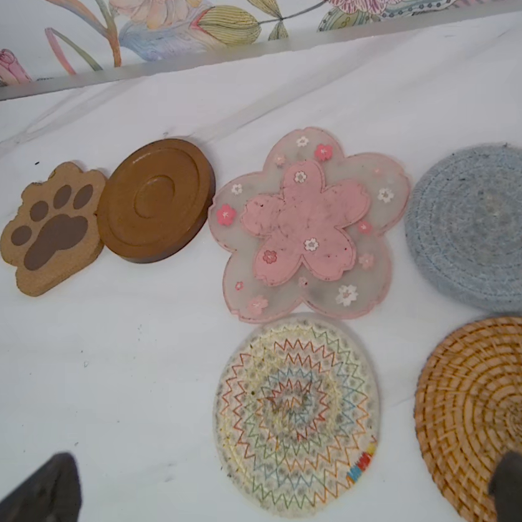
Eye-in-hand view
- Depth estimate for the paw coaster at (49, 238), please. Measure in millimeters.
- Its depth is about 382 mm.
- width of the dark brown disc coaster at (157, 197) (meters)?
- The dark brown disc coaster at (157, 197): about 0.107 m.
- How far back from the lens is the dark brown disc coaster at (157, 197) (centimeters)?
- I'd estimate 36.0 cm.
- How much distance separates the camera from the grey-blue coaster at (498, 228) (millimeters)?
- It's roughly 260 mm from the lens.
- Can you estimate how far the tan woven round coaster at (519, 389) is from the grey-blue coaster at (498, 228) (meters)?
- They're about 0.090 m apart.
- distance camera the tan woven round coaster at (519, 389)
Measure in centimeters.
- It's about 22.4 cm away.
